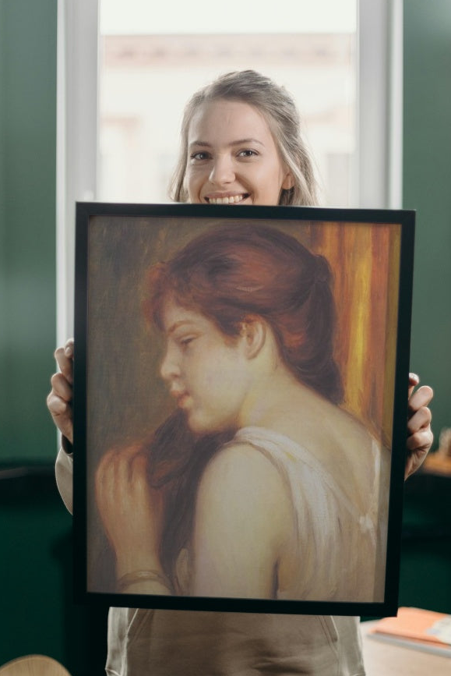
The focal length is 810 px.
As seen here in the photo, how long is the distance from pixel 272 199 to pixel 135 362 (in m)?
0.35

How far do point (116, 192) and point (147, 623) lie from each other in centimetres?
180

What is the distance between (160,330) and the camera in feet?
3.08

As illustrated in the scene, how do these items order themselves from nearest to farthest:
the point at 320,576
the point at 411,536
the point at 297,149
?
the point at 320,576 → the point at 297,149 → the point at 411,536

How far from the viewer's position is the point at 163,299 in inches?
36.8

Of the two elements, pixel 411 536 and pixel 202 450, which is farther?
pixel 411 536

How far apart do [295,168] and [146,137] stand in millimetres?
1554

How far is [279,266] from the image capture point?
922mm

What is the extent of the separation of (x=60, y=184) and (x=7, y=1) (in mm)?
566

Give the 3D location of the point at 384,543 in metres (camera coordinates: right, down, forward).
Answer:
(0.19, 0.24, 0.93)

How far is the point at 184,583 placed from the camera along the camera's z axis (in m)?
0.94

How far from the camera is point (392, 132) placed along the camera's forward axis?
2558 mm

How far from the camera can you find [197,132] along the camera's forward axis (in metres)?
1.13

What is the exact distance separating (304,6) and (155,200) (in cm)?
77

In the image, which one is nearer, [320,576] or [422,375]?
[320,576]

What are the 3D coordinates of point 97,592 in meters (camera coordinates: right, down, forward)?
(-0.15, 0.30, 0.95)

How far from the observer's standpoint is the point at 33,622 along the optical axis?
8.16 feet

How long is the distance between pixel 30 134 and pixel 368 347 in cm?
187

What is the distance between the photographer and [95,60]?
2.57 metres

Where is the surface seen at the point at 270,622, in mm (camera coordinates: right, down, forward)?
(58, 367, 1033)

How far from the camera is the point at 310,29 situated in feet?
8.46

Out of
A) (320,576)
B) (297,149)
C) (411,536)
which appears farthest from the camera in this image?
(411,536)

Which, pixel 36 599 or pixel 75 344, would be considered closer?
pixel 75 344
